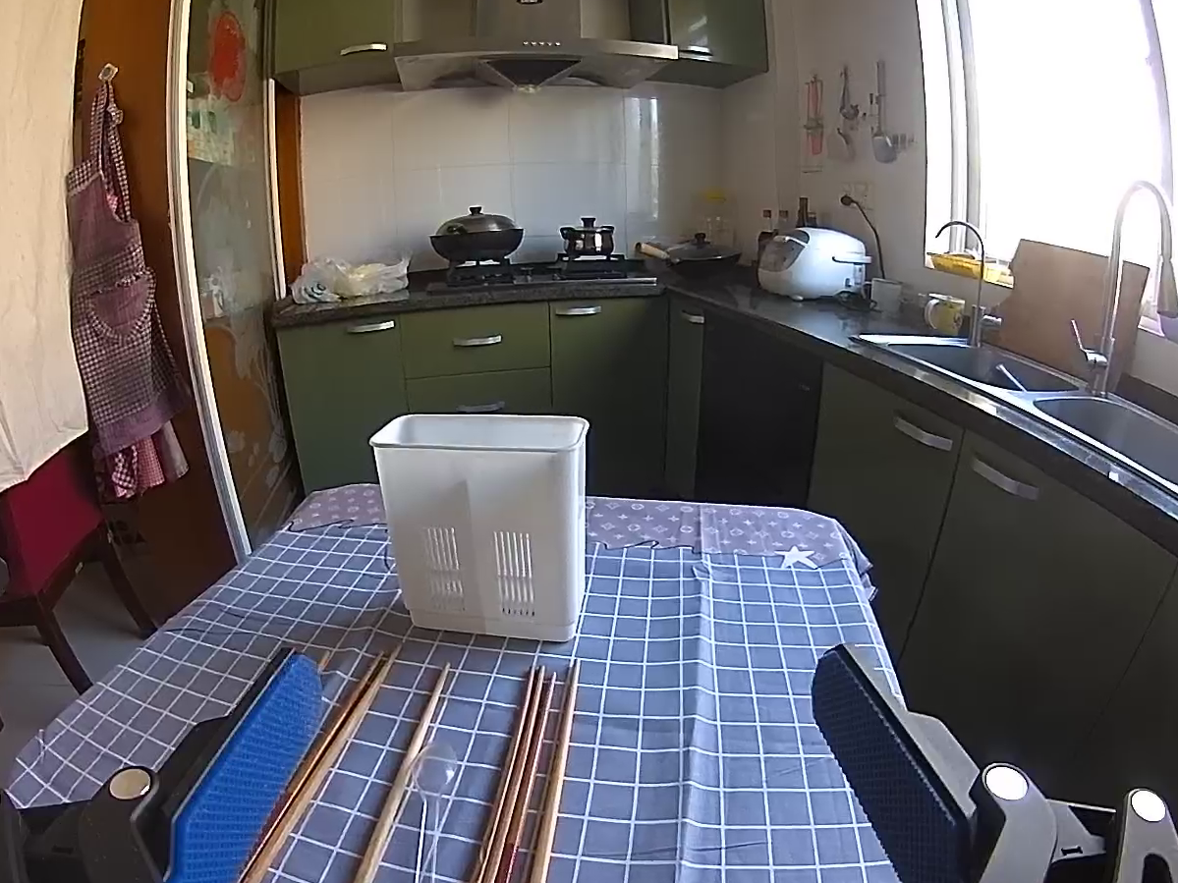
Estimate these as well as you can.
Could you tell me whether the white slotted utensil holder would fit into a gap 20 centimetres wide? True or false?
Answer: True.
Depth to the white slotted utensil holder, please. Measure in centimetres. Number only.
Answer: 40.3
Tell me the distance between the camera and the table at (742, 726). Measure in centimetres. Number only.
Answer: 35.5
